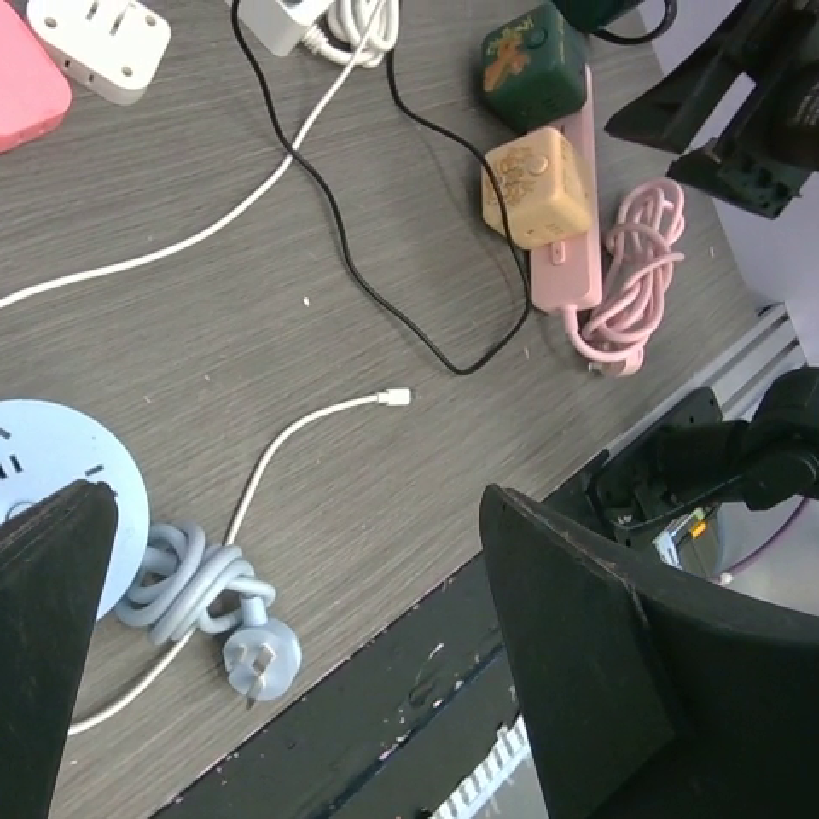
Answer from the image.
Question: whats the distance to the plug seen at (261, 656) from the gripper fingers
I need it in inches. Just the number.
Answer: 7.4

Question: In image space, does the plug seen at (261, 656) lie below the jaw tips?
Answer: yes

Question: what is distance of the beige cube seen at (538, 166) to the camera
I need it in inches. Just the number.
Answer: 17.2

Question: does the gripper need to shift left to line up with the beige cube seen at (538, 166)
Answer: no

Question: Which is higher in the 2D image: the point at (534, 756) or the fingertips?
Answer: the fingertips

